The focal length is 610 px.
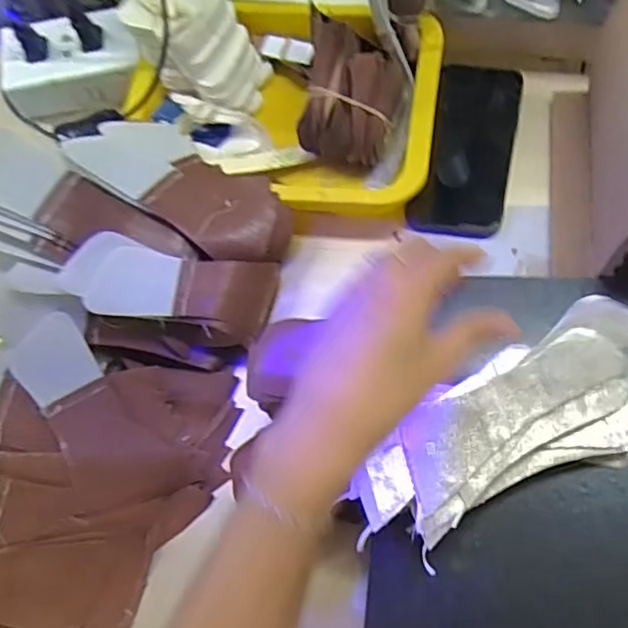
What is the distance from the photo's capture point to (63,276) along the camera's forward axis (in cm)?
47.3

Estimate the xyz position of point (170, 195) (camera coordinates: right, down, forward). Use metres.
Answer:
(-0.097, -0.083, 0.502)

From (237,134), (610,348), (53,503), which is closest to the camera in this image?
(610,348)

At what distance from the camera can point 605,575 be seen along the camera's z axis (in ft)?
1.145

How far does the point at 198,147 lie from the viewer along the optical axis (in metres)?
0.542

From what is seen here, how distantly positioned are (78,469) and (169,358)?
10.0 centimetres

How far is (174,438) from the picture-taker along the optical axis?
1.548 ft

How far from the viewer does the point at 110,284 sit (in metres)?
0.469

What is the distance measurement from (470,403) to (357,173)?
24.1cm

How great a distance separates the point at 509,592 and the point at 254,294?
0.286 metres

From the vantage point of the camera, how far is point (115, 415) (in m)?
0.471

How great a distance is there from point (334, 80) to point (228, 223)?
138 millimetres

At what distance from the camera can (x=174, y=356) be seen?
0.492 m

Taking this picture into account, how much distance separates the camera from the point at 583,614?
0.345 metres

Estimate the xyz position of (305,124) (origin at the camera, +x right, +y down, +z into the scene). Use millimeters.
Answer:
(1, -144, 512)

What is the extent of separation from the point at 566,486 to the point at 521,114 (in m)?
0.322

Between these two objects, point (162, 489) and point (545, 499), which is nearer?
point (545, 499)

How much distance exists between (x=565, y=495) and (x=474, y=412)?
8.7 centimetres

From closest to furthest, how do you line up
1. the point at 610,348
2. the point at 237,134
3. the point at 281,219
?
the point at 610,348
the point at 281,219
the point at 237,134

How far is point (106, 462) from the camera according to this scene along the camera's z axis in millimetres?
449

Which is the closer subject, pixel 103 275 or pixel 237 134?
pixel 103 275

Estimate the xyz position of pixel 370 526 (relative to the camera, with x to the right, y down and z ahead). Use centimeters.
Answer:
(3.6, 13.1, 35.8)

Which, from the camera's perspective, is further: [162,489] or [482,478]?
[162,489]
